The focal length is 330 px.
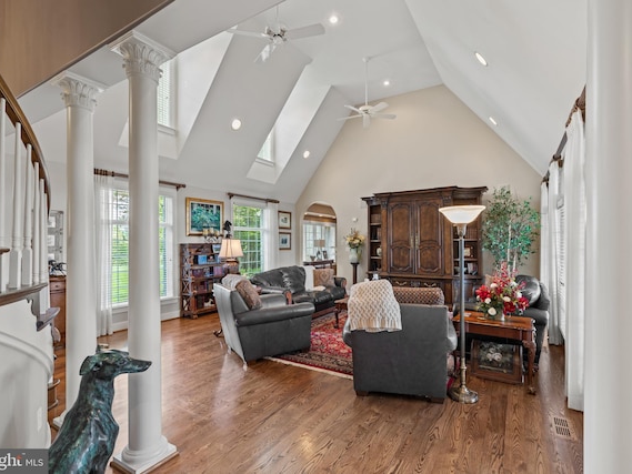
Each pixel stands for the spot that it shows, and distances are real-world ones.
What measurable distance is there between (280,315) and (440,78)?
19.1ft

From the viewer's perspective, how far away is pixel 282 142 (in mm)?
7902

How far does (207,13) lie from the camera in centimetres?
192

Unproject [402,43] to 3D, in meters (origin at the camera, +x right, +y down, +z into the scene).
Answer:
(1.46, -3.24, 5.45)

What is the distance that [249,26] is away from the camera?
5324 mm

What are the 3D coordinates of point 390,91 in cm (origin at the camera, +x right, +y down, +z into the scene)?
(170, -331, 742)

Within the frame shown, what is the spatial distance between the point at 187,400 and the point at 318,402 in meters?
1.21

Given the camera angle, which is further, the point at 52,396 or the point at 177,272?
the point at 177,272

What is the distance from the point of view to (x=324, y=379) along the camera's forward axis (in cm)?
347

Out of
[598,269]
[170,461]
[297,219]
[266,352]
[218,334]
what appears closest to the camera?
[598,269]

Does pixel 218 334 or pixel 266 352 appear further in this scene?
pixel 218 334

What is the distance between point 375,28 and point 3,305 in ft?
18.0

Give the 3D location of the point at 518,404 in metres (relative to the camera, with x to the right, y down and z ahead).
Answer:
(1.78, 1.47, 2.82)

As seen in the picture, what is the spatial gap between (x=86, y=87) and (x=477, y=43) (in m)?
3.49

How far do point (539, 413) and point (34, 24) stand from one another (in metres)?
5.13

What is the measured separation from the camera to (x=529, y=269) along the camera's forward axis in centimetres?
623

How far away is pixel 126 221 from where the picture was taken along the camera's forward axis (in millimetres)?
5833

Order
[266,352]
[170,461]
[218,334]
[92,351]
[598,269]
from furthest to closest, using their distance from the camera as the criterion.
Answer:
[218,334], [266,352], [92,351], [170,461], [598,269]

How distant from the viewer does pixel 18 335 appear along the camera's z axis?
1.73m

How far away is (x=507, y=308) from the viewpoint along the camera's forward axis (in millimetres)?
3236

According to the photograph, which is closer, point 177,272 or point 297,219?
point 177,272

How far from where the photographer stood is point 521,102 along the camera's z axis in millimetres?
3618

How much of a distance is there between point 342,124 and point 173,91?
13.2ft
